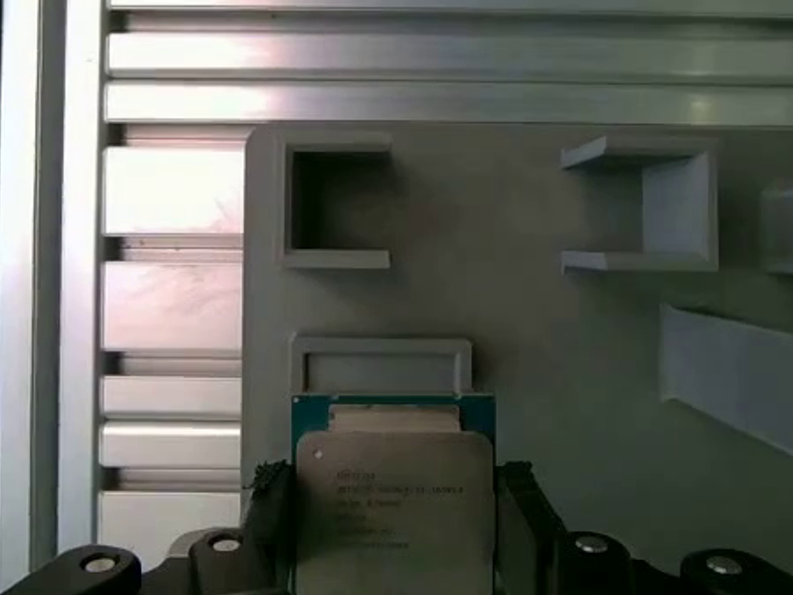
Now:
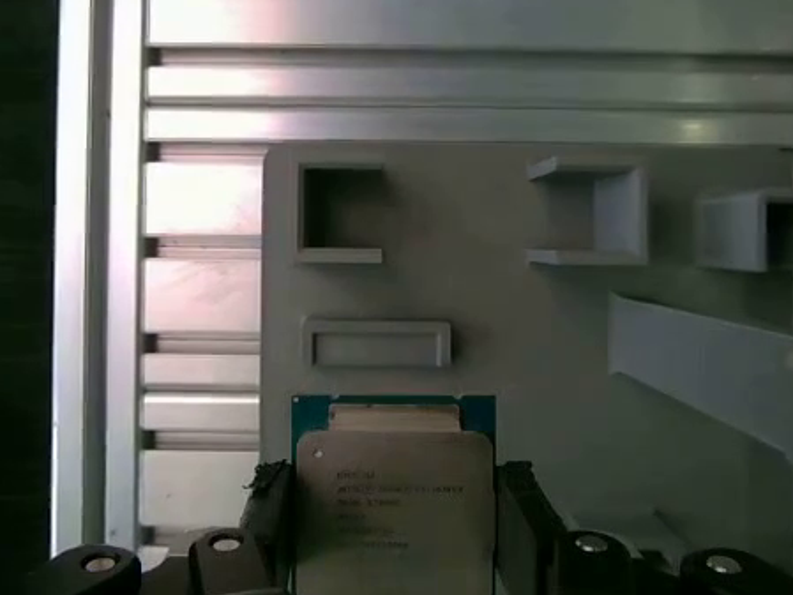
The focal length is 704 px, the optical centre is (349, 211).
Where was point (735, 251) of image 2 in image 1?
out of view
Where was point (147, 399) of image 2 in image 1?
[107, 430]
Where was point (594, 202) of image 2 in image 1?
[643, 194]
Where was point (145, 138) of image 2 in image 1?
[106, 118]
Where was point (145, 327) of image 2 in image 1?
[105, 344]
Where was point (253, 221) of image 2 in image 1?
[234, 217]
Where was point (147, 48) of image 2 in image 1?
[108, 11]
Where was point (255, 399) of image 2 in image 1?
[234, 430]
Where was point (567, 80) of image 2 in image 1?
[608, 49]
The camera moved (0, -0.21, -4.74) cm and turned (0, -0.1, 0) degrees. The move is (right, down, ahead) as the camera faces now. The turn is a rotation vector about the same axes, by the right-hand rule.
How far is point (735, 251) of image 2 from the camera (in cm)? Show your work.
Same point in image 1: out of view, so can't triangulate
Estimated depth: about 25.8 cm
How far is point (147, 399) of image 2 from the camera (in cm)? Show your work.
Same point in image 1: (107, 430)
Lens distortion: small
With the camera's turn undone = (107, 430) rotated by (0, 0.1, 0) degrees = (108, 430)
Disparity in x = 108 - 147 = -39 px
Pixels from centre = 108 - 349 = -241 px
Depth = (focal length * move right - pixels from centre * move ahead) / disparity = (704 * 0 - (-241) * (-4.74)) / (-39) = (0 - 1142.34) / (-39) = -1142.34 / (-39) = 29.3 cm
